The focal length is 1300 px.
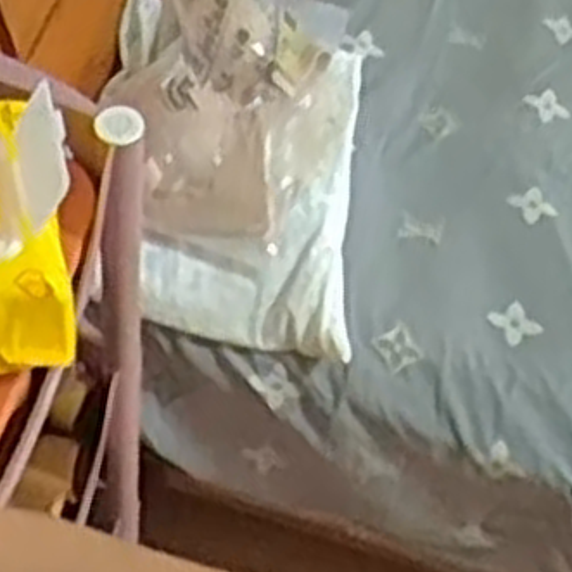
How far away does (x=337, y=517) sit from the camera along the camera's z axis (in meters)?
1.337

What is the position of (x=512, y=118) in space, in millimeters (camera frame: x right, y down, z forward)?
(241, -178, 1384)

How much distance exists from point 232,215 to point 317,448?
0.239 meters

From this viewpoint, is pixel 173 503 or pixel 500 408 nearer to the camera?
pixel 500 408

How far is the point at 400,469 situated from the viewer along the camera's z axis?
1231 millimetres

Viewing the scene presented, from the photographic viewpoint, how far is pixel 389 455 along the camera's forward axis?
1218mm

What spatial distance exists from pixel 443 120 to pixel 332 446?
0.368m

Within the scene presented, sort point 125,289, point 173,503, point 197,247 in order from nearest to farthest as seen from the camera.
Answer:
point 125,289
point 197,247
point 173,503

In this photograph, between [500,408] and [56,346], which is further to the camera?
[500,408]

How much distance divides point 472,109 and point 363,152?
0.149 m

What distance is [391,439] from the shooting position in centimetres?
120.7

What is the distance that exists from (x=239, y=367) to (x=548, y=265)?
12.98 inches

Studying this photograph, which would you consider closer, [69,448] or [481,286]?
[69,448]

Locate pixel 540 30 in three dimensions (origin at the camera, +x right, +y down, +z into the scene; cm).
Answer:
(29.9, -30.0, 151.8)

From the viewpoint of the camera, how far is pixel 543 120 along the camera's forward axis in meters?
1.382

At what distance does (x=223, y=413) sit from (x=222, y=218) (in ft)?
0.665

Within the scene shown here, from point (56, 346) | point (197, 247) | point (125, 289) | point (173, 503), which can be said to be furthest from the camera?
point (173, 503)

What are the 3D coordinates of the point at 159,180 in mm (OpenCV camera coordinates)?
(-112, -93, 1146)

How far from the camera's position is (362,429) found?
1210mm

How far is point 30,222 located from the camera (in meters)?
0.740

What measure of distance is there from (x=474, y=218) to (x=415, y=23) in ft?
0.872

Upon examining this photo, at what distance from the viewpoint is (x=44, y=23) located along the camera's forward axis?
1.063 m

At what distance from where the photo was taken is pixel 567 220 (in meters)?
1.328
